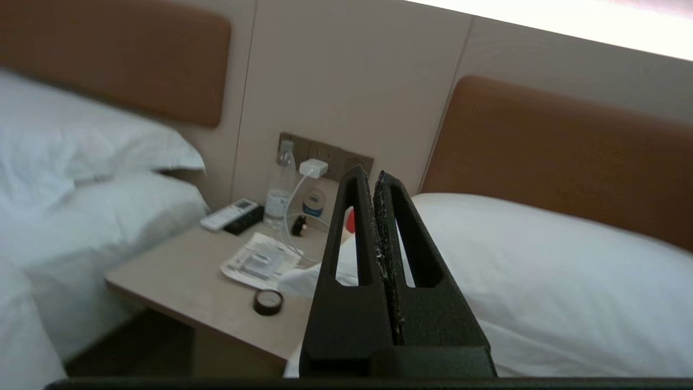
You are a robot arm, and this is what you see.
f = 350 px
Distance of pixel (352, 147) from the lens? Roughly 0.953 m.
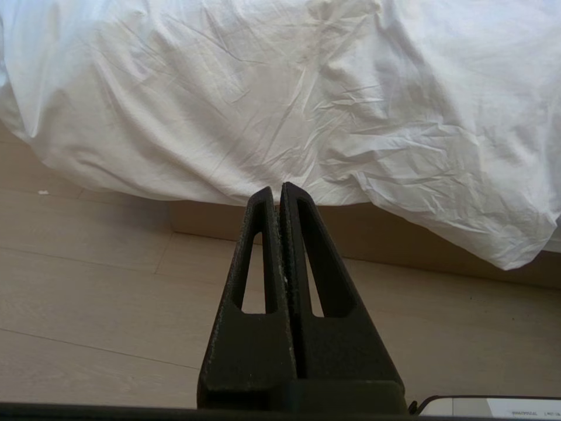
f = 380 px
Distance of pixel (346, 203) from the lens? Roughly 0.655 m.
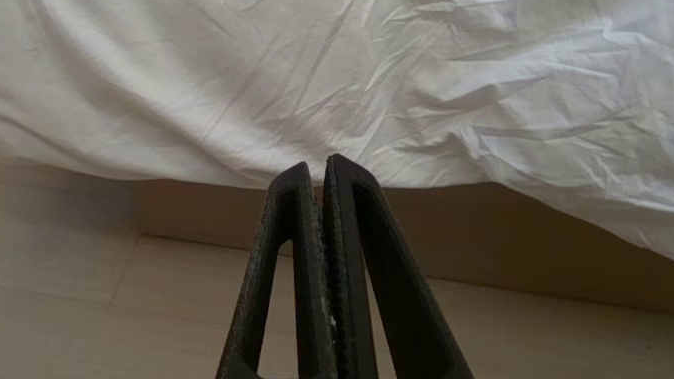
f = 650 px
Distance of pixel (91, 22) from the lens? Roughly 0.559 m.
